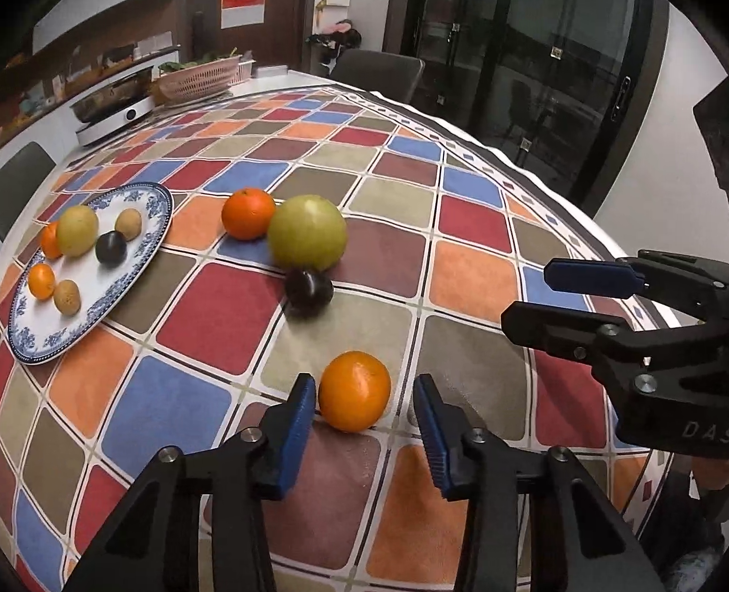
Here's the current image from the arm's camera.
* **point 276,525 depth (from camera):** 9.0 centimeters.
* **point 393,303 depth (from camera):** 17.0 centimeters.
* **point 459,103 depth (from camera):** 128.8 centimeters.
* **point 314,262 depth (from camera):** 15.9 centimeters.
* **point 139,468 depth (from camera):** 9.0 centimeters.
